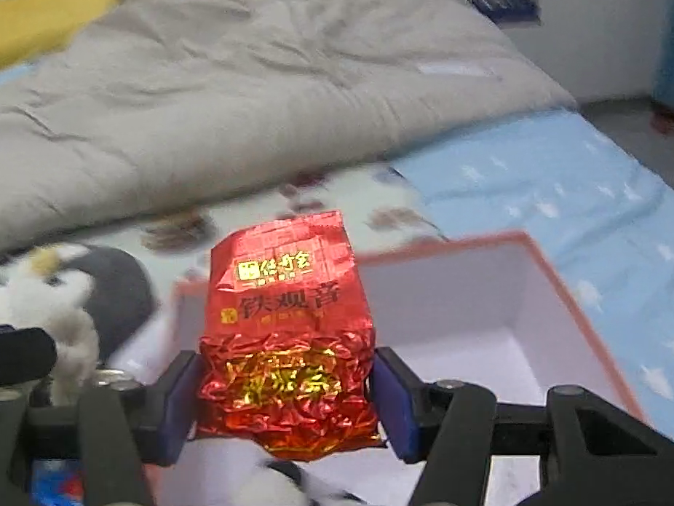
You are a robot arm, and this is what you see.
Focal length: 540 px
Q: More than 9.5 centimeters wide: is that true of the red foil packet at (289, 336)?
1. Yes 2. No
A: 2. No
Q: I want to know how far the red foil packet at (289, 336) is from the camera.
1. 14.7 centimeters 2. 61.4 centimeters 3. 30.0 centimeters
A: 1. 14.7 centimeters
